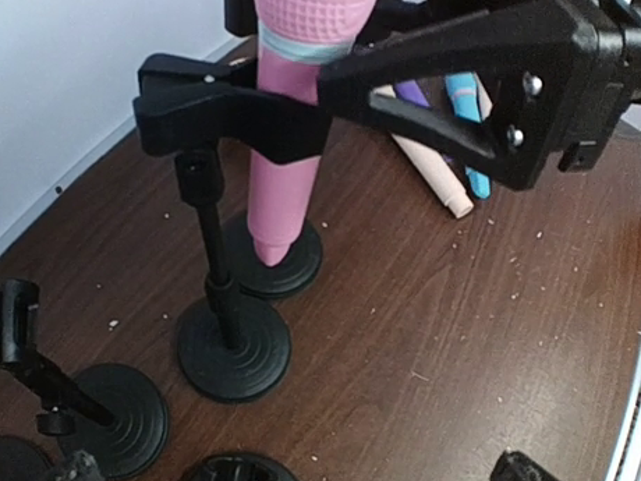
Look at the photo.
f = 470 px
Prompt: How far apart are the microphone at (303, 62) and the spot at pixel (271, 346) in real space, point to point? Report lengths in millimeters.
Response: The microphone at (303, 62) and the spot at pixel (271, 346) are 319 millimeters apart.

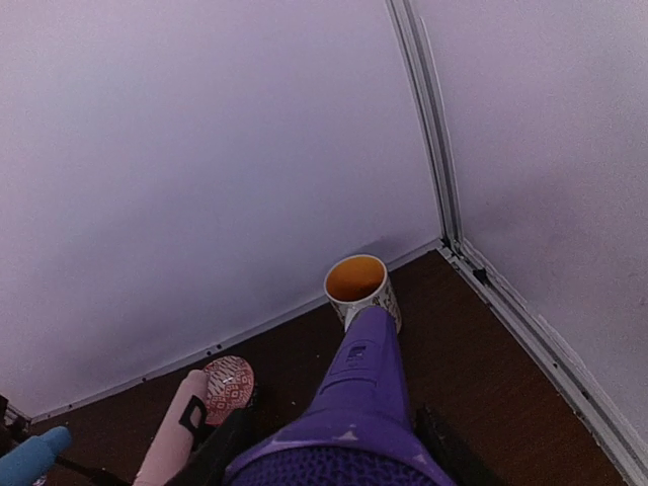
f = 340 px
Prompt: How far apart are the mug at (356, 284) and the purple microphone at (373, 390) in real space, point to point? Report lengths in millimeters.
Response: The mug at (356, 284) and the purple microphone at (373, 390) are 394 millimeters apart.

